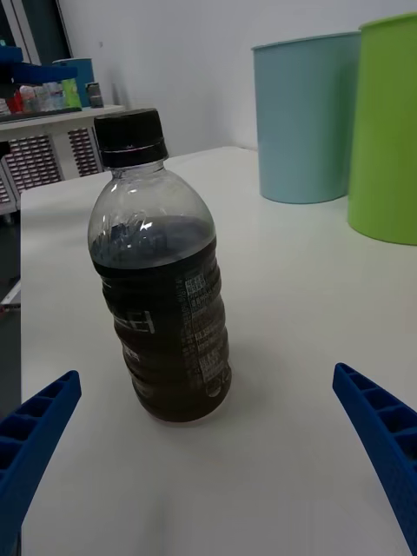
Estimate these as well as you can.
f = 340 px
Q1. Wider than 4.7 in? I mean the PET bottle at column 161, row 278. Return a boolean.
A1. False

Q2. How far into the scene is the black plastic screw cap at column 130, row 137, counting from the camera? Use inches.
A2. 6.0

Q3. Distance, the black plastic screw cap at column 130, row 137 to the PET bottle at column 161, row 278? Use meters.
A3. 0.065

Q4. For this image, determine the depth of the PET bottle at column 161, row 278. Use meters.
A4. 0.164

